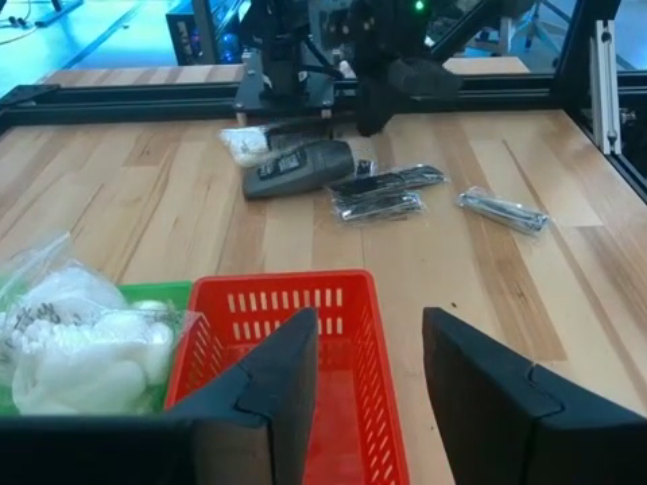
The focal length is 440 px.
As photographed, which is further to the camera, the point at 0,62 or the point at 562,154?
the point at 0,62

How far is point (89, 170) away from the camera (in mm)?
493

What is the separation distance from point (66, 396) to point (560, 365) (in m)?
0.296

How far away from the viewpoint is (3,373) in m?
0.227

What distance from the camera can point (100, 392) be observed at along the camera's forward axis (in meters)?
0.234

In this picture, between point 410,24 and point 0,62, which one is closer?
point 410,24

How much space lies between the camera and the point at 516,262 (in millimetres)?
356

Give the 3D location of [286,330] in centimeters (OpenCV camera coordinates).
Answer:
(-0.7, 1.8, 8.9)

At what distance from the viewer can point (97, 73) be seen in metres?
0.703

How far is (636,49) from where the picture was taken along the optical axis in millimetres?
2609

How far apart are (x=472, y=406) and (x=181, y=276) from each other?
32.1 cm

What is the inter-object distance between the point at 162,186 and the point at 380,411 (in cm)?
34.2

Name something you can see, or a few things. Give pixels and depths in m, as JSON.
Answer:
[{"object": "white-filled packet", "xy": [66, 338], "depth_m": 0.222}]

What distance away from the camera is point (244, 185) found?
43.3 centimetres

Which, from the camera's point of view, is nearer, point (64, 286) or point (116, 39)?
point (64, 286)

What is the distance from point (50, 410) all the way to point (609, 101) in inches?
22.68

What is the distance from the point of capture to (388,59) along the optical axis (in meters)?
0.389

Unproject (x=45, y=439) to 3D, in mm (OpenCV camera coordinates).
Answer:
(-22, 15, 34)
